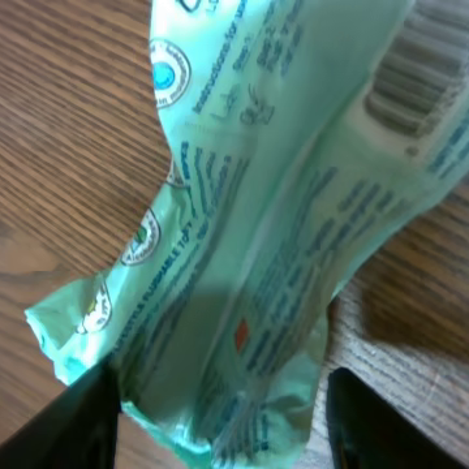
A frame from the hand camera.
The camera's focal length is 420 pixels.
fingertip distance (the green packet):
6.4 cm.
